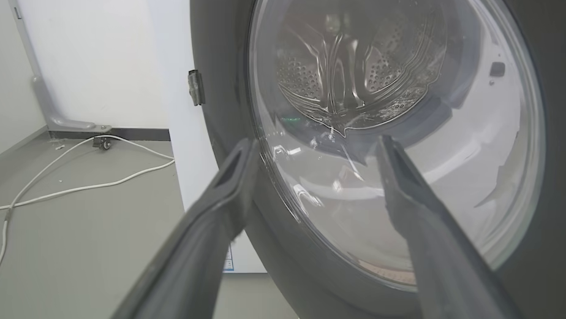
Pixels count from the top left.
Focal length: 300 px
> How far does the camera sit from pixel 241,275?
27.7 in
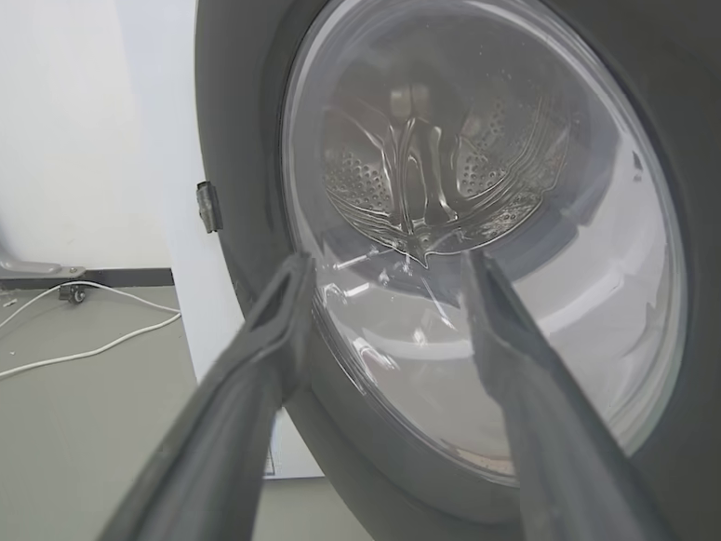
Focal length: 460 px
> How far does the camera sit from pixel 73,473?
29.0 in
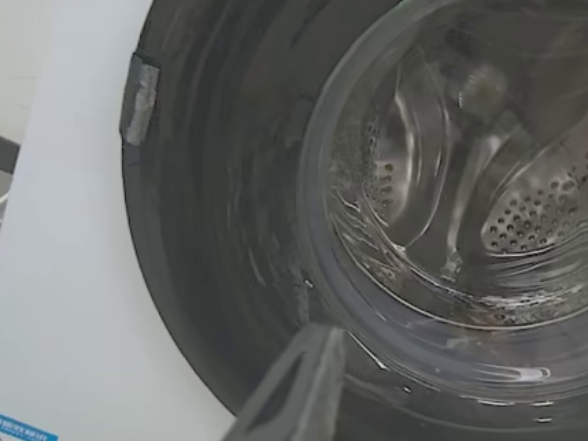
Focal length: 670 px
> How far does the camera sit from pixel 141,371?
21.4 in
